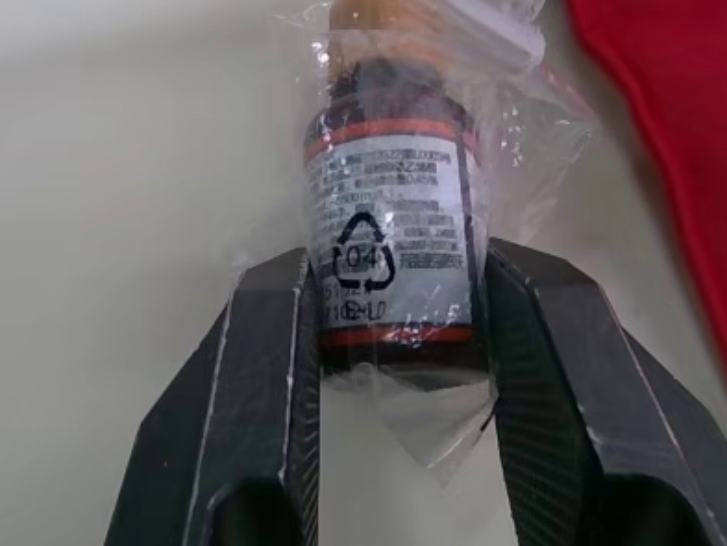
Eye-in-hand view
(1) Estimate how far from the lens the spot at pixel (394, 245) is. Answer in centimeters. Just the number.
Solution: 8.8
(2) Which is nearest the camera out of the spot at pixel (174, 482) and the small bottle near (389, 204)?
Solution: spot at pixel (174, 482)
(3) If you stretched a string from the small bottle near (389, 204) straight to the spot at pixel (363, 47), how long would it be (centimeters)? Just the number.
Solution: 2.5
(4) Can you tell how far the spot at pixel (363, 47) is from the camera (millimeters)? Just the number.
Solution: 99
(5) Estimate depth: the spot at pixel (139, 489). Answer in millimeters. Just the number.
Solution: 60
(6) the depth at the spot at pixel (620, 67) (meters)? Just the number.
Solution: 0.137
